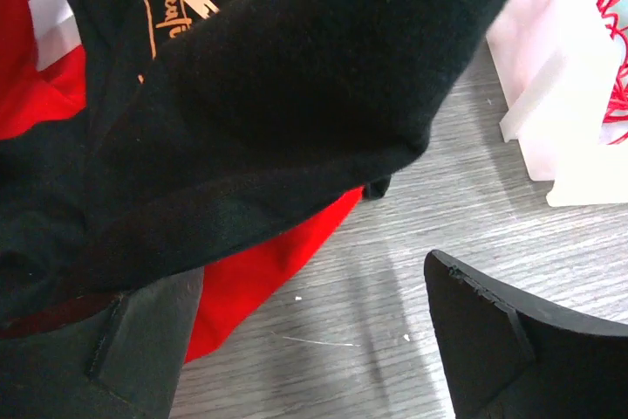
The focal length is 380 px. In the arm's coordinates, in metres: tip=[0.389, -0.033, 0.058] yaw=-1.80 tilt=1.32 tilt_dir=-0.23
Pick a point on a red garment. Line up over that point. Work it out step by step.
Red garment: at (13, 96)
Going straight down, the gripper lands at: (313, 257)
Gap right in the image ≈ -0.153 m
Gap up in the image ≈ 0.088 m
Image right, in the arm's axes = (cos(yaw), sin(yaw)) = (cos(-1.80), sin(-1.80)) = (-0.227, -0.974)
Image up, in the arm's axes = (-sin(yaw), cos(yaw)) = (0.974, -0.227)
Move = gap right * image right + gap up * image up = -0.153 * (-0.227, -0.974) + 0.088 * (0.974, -0.227) = (0.120, 0.129) m
Goal = tip + move = (0.389, -0.033) + (0.120, 0.129) = (0.509, 0.096) m
Distance to move = sqrt(0.120^2 + 0.129^2) = 0.176 m
Lined up to begin with (within 0.02 m)? 0.176 >= 0.02, so no
